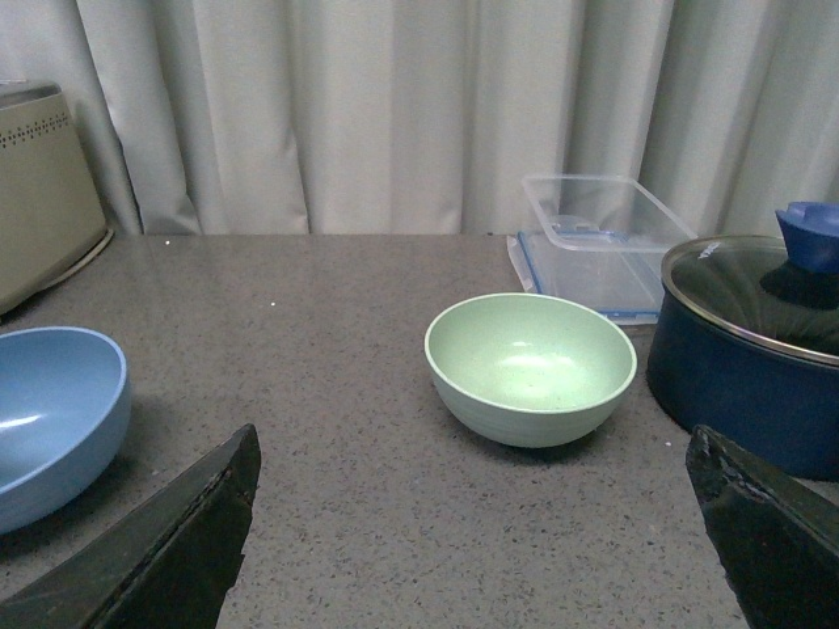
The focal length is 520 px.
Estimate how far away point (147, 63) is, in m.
0.554
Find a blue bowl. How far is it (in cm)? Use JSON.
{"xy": [66, 400], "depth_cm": 36.5}
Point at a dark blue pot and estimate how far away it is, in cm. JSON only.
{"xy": [774, 400], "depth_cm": 30.2}
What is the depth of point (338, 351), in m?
0.446
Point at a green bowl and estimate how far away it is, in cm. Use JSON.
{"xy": [531, 370], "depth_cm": 40.0}
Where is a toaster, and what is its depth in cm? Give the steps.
Position in the image: (54, 228)
Edges: (56, 85), (56, 282)
Size in the image = 282 − 85 = 197 px
Real size ≈ 21.3 cm
Depth = focal length × real size ÷ size in the image = 520 × 21.3 ÷ 197 = 56.2 cm
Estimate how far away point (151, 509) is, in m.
0.075
